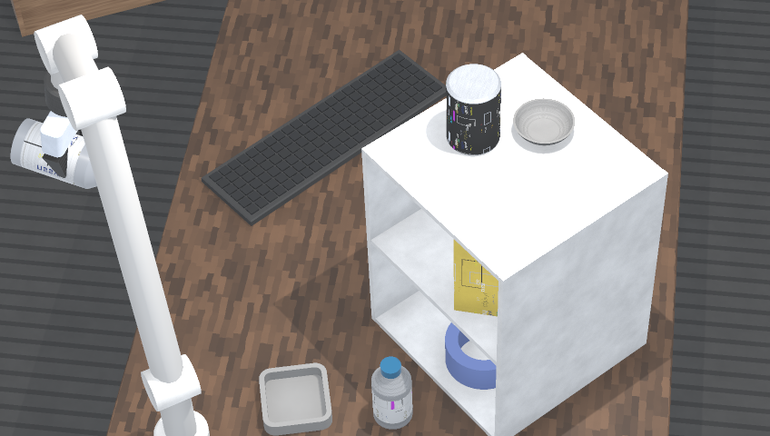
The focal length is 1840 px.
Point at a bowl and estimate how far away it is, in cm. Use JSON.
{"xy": [544, 121], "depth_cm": 254.7}
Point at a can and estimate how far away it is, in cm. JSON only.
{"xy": [473, 109], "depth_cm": 244.1}
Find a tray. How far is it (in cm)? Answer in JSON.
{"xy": [295, 399], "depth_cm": 272.8}
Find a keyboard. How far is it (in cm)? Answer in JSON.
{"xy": [324, 137], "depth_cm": 304.9}
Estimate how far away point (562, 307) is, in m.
2.526
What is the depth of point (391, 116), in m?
3.075
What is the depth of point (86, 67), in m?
2.301
